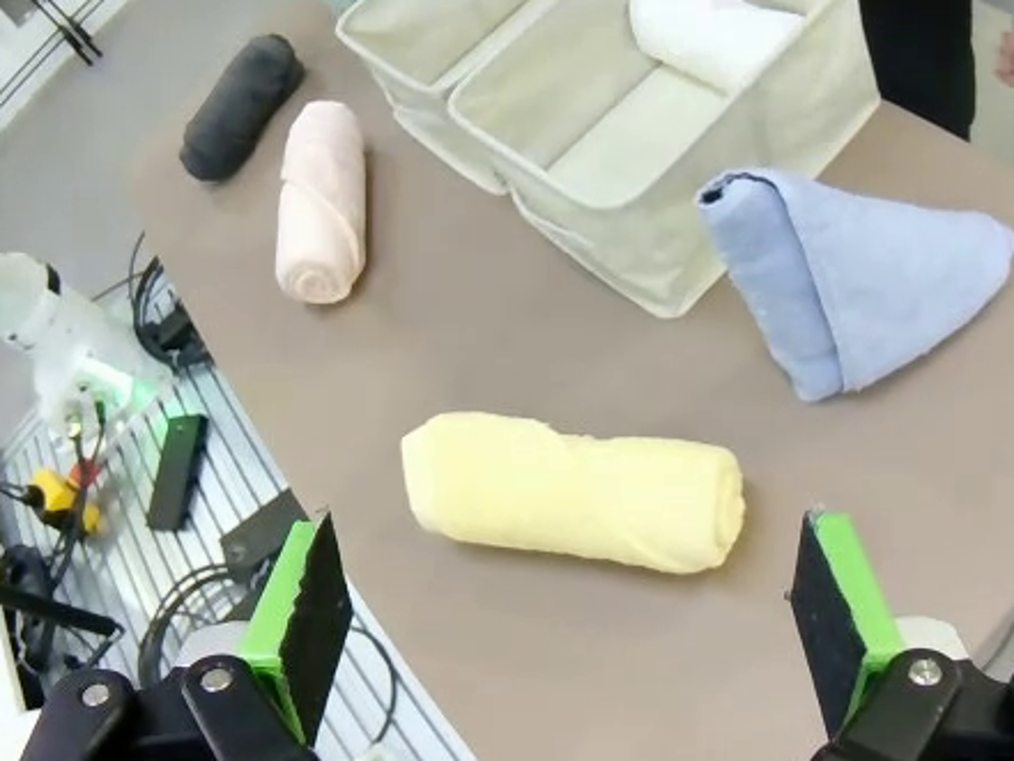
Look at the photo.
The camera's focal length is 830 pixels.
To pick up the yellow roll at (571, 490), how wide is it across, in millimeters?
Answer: approximately 81 millimeters
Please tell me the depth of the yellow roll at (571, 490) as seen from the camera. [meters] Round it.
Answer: approximately 0.52 meters
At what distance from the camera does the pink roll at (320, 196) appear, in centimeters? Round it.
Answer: approximately 77 centimeters
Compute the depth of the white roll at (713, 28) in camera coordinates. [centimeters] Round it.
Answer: approximately 67 centimeters
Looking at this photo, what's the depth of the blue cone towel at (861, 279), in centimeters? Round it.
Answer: approximately 48 centimeters
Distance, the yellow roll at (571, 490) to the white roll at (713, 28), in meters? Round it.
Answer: approximately 0.41 meters
